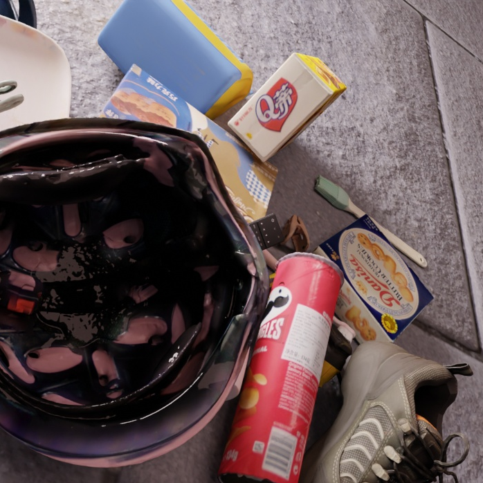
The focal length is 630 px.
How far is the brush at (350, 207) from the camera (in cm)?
91.3
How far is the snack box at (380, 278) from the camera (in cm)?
80.3
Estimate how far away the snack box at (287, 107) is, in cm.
78.8
